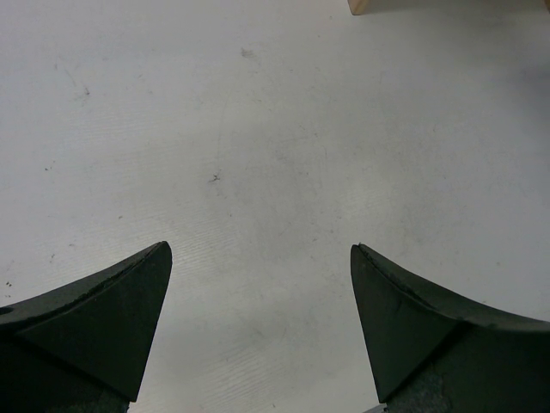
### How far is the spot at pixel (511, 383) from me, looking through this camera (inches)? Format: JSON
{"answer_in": 2.1}

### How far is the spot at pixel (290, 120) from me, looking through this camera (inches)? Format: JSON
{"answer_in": 16.4}

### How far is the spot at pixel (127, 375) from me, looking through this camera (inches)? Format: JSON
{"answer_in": 4.2}

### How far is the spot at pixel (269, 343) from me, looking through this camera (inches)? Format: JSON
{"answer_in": 13.9}

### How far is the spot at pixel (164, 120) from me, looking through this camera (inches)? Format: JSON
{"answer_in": 14.9}

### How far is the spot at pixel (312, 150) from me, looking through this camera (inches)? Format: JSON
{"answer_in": 16.3}

